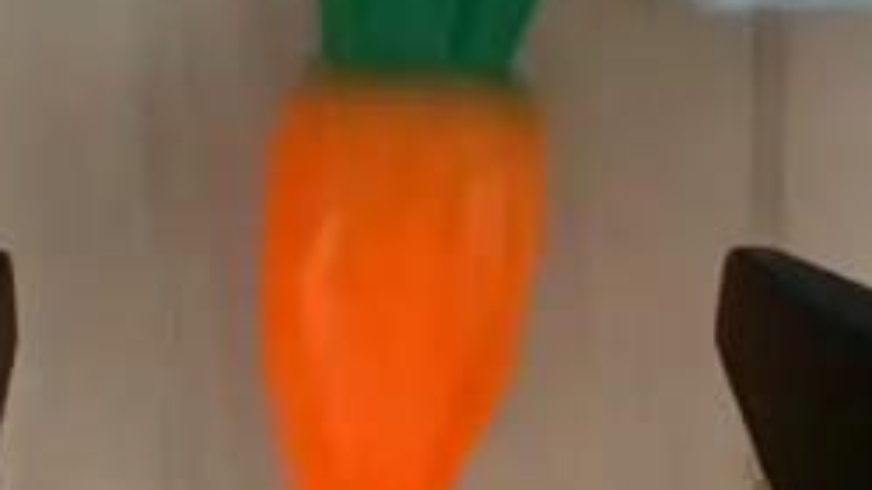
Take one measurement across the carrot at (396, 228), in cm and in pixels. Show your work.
Actual size ≈ 3.5 cm
Edge pixels: (268, 216), (537, 243)
Apparent size = √((537 − 268)² + (243 − 216)²) = 270 px
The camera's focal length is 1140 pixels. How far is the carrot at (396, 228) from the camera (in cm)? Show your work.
Distance from the camera = focal length × actual size ÷ apparent size = 1140 × 3.5 ÷ 270 = 14.8 cm
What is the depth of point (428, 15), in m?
0.144
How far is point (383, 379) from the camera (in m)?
0.146
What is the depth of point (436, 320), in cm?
14.5
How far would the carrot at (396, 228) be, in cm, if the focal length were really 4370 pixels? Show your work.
Distance from the camera = focal length × actual size ÷ apparent size = 4370 × 3.5 ÷ 270 = 56.6 cm
